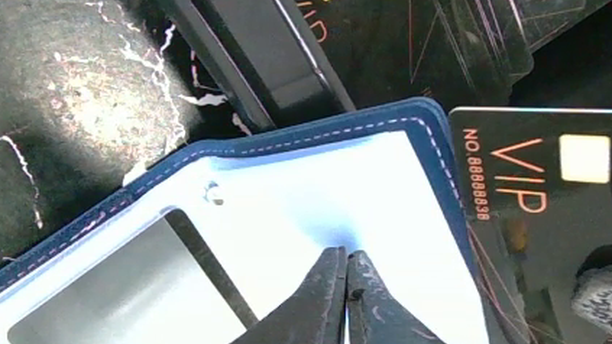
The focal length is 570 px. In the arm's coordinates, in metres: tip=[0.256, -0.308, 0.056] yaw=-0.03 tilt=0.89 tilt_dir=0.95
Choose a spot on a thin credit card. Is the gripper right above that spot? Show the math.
Thin credit card: at (563, 187)
Spot straight below the gripper: (268, 228)
Error right in the picture ≈ 0.018 m
Error up in the picture ≈ 0.026 m
Picture right, in the arm's axes = (cos(yaw), sin(yaw)) = (cos(-0.03), sin(-0.03)) = (1.000, -0.030)
Picture up, in the arm's axes = (-sin(yaw), cos(yaw)) = (0.030, 1.000)
Move = error right * picture right + error up * picture up = 0.018 * (1.000, -0.030) + 0.026 * (0.030, 1.000) = (0.019, 0.025) m
New position = tip + move = (0.256, -0.308) + (0.019, 0.025) = (0.275, -0.283) m
Length of the move = sqrt(0.019^2 + 0.025^2) = 0.031 m
Lined up (within 0.02 m)? 0.031 >= 0.02, so no
